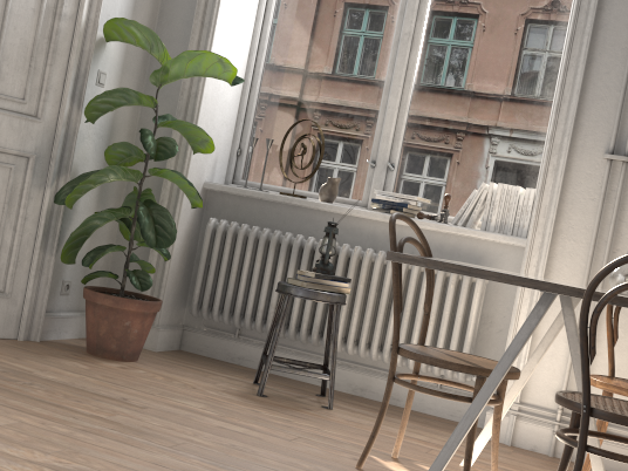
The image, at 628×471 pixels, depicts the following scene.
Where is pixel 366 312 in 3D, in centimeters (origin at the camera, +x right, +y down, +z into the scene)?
(25, 38, 519)

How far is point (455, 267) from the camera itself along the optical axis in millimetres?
3257

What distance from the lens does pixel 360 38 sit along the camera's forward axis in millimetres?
5730

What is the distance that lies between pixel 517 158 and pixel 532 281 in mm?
2323

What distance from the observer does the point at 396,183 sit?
5613 millimetres

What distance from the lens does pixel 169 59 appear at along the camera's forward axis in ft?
16.5

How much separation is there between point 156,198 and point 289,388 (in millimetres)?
1257

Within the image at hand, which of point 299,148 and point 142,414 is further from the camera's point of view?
point 299,148

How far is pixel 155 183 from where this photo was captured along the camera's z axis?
554 cm

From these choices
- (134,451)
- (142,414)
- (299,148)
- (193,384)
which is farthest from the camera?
(299,148)

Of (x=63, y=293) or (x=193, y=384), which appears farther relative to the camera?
(x=63, y=293)

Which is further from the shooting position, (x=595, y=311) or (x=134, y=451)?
(x=134, y=451)

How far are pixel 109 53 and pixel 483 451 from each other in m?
2.65

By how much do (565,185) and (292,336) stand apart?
1538 millimetres

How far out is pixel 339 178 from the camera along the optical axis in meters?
5.49

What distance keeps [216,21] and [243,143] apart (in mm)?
759

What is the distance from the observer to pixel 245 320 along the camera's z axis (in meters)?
5.41

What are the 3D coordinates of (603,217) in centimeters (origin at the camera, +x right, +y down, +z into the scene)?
(128, -8, 475)

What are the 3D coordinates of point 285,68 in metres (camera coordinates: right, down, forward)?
(-0.16, -0.94, 5.87)

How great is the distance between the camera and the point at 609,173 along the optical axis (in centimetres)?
475

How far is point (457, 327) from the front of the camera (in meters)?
5.03

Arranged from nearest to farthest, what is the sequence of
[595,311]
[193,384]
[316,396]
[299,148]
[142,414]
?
[595,311], [142,414], [193,384], [316,396], [299,148]

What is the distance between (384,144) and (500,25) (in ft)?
2.79
